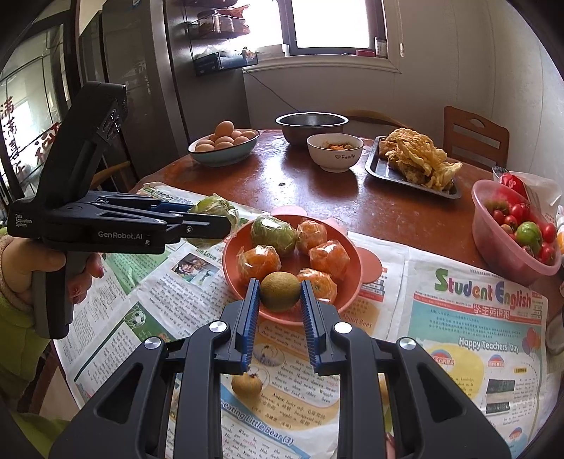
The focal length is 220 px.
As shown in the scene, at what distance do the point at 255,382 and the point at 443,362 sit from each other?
0.577 ft

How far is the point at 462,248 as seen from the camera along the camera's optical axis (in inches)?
9.11

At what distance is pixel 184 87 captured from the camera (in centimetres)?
71.3

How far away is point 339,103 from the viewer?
1.036 meters

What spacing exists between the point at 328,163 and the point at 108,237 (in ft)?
1.233

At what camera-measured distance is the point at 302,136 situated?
47.3 cm

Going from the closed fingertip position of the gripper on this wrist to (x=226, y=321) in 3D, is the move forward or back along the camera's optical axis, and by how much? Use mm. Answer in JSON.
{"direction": "back", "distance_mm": 47}

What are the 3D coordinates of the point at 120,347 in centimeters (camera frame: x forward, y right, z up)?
(17.1, -18.3, -13.0)

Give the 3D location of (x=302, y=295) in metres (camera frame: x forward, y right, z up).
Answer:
(0.109, 0.012, -0.033)

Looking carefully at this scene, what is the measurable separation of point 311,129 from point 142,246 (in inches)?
17.51

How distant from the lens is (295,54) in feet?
3.180

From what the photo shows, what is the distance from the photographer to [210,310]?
210 mm

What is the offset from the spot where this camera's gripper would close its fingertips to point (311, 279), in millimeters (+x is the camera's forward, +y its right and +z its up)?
(50, 26, -3)

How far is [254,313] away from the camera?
9.5 cm

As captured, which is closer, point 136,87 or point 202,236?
point 202,236

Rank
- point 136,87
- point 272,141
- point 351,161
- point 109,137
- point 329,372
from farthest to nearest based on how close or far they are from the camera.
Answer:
point 136,87
point 272,141
point 351,161
point 109,137
point 329,372

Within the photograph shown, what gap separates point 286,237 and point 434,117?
1.239 m

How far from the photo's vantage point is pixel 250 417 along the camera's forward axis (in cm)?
12.8

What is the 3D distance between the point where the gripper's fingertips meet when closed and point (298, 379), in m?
0.090

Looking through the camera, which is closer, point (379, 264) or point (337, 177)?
point (379, 264)

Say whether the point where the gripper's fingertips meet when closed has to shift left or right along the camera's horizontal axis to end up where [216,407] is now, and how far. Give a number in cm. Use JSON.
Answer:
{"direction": "left", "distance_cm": 1.8}

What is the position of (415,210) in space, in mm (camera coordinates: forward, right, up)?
(306, 224, 38)

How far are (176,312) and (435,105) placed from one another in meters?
1.389

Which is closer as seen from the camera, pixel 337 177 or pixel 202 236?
pixel 202 236

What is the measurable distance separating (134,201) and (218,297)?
0.132 meters

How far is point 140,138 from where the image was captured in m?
0.852

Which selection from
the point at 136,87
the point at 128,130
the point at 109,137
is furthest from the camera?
the point at 128,130
